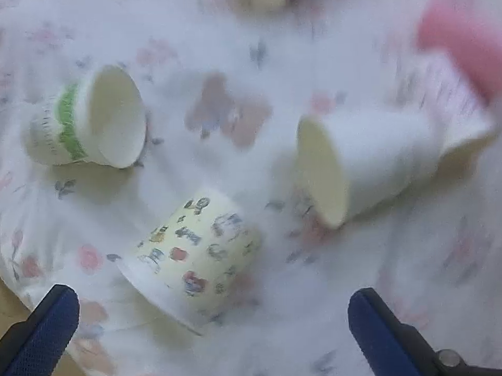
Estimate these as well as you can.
Q: in the frame, does the plain white cup at (362, 166) sit left or right of the cartoon-print cup at (196, 260)?
A: right
Q: As the frame is displayed, does the cartoon-print cup at (196, 260) sit down or up from the plain white cup at (362, 166)?
A: down
Q: Can you confirm whether the cartoon-print cup at (196, 260) is narrower than 4 cm?
A: no
